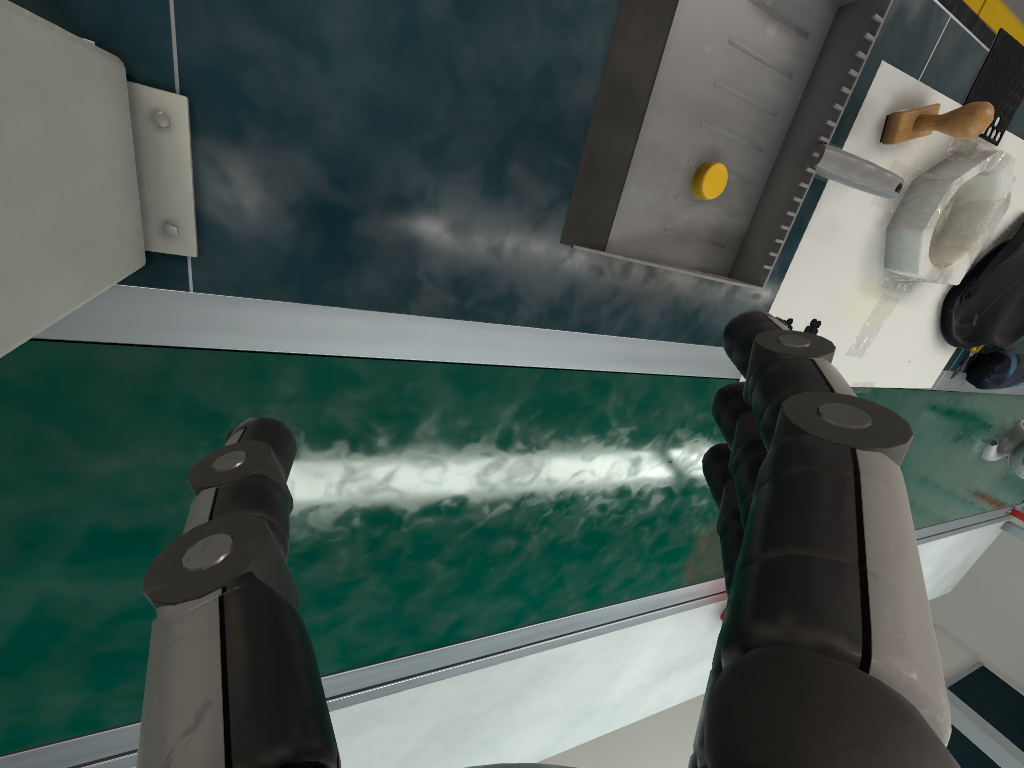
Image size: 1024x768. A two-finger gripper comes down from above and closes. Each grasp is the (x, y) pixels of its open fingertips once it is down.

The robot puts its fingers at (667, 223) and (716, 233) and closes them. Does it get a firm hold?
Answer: No

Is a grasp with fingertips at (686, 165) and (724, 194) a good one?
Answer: Yes

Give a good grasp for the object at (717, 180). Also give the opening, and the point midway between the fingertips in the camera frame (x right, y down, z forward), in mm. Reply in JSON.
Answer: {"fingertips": [[698, 211], [713, 148]], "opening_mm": 53, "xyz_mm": [180, -188, 393]}

